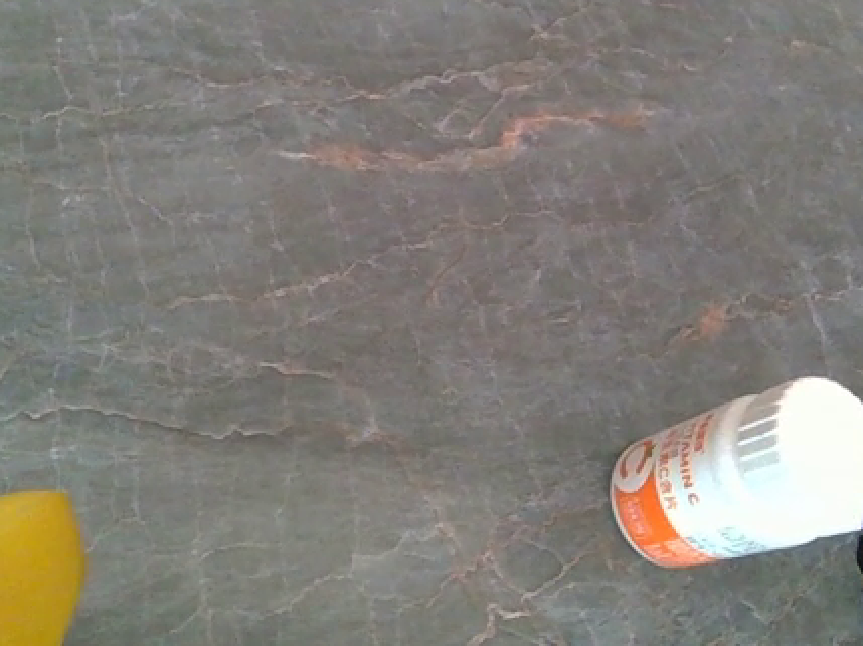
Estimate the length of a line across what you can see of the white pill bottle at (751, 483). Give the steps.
Actual span ≈ 4.1 cm
Endpoints: (726, 405), (772, 548)
Span in pixels = √((772 - 726)² + (548 - 405)²) = 150 px
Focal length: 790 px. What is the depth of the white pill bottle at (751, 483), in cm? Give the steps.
Depth = focal length · actual span / span in pixels = 790 · 4.1 / 150 = 21.6 cm
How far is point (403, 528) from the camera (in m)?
0.241
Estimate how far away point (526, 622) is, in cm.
24.2
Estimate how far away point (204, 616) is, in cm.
20.9
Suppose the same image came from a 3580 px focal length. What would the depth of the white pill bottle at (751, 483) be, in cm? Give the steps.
Depth = focal length · actual span / span in pixels = 3580 · 4.1 / 150 = 97.9 cm
